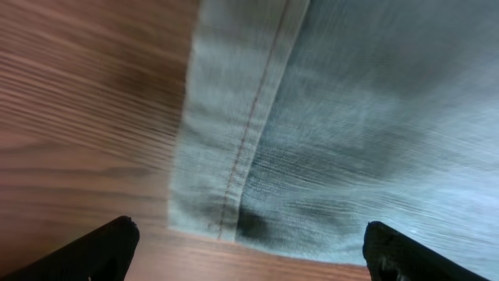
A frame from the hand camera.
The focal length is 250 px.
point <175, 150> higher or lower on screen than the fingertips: higher
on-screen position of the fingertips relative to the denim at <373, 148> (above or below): below
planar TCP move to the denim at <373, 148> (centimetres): right: 5.6, then up: 1.9
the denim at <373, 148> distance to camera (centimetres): 11.4
